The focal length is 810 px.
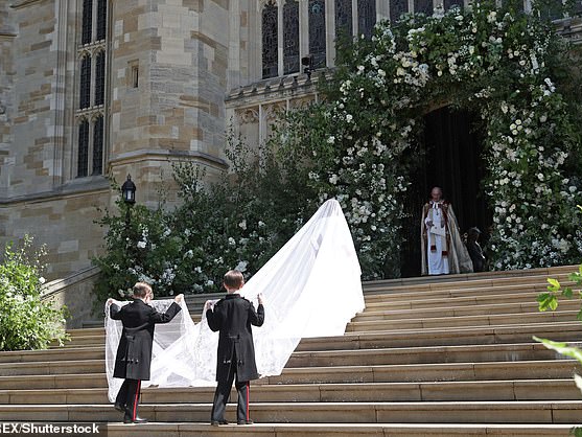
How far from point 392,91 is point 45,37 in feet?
30.7

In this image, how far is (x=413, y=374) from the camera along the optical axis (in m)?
6.94

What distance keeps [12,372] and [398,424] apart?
5519 mm

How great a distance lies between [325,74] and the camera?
1543 cm

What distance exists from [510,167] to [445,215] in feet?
4.09

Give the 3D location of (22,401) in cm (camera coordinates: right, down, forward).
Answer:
(-286, 195, 869)

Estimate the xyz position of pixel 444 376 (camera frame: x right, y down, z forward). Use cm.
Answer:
(129, 133, 677)

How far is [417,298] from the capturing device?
32.8ft

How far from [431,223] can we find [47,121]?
10.0 m

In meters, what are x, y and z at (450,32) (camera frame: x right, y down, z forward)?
(2.63, -3.05, 13.28)

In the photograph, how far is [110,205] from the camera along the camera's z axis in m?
16.0

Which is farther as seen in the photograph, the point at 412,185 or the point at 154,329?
the point at 412,185

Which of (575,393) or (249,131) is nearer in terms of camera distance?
(575,393)

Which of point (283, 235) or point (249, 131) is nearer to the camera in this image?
point (283, 235)

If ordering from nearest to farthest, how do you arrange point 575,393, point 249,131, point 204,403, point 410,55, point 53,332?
point 575,393 → point 204,403 → point 53,332 → point 410,55 → point 249,131

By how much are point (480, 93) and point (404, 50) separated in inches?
64.5

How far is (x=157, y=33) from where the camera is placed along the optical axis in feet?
51.7

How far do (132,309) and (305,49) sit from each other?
1043cm

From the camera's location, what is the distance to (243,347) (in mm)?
6567

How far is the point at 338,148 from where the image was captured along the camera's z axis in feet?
45.1

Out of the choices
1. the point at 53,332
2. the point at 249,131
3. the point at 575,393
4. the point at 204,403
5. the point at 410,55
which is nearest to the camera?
the point at 575,393

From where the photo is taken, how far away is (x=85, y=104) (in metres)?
18.7

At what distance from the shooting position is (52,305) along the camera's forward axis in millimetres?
12728
